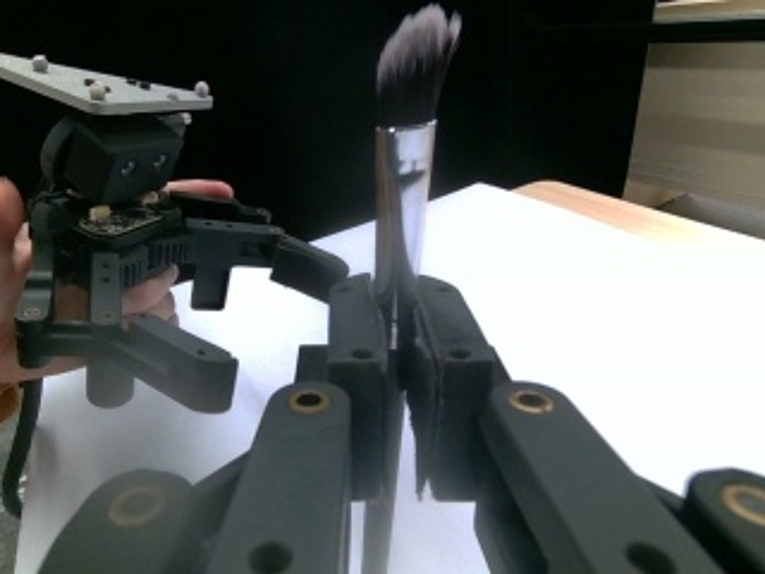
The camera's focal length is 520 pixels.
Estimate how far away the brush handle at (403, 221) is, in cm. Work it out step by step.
Physical size ≈ 3.1 cm
Opposite edges: (402, 317), (405, 128)
Apparent size = √((405 - 402)² + (317 - 128)²) = 189 px
Depth = focal length · physical size / apparent size = 520 · 3.1 / 189 = 8.5 cm
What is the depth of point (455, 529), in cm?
24.2
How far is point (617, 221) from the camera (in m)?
0.528
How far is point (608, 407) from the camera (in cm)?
28.9
